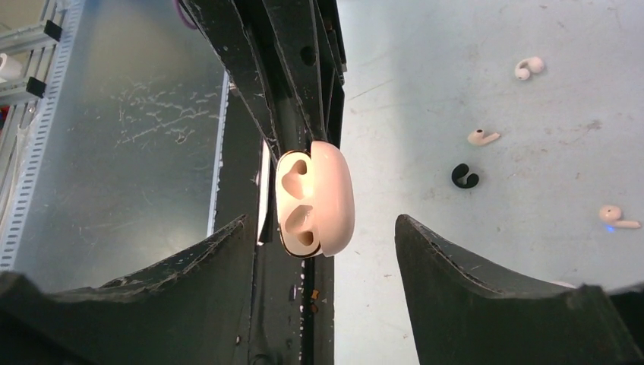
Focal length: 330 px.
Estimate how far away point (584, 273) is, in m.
0.289
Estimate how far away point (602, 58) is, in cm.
33.5
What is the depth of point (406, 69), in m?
0.395
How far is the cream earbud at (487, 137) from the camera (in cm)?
35.1
